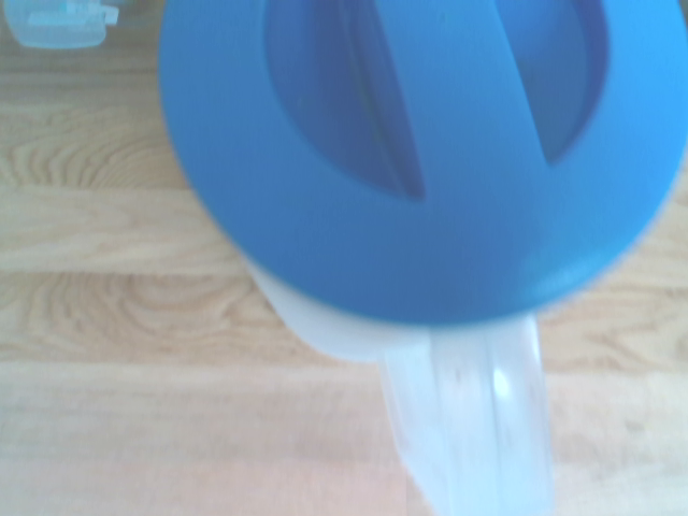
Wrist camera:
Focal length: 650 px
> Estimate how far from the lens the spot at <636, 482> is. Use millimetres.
It's roughly 376 mm from the lens.
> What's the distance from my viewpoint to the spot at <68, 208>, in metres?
Somewhere near 0.384 m.
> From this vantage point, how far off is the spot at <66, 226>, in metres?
The spot at <66, 226> sits about 0.382 m away.
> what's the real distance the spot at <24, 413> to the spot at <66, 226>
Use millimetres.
The distance is about 107 mm.
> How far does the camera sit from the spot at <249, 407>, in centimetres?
That's 37.0 cm.
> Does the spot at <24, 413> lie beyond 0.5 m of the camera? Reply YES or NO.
NO
